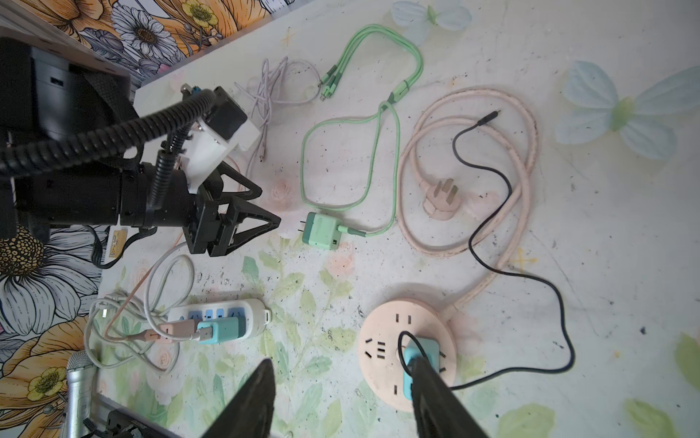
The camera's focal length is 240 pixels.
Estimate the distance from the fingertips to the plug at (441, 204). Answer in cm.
20.8 cm
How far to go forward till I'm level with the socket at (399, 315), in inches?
5.2 in
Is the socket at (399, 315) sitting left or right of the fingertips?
Right
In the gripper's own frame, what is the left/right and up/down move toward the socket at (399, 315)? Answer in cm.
Right: 6.2 cm, then down: 10.2 cm
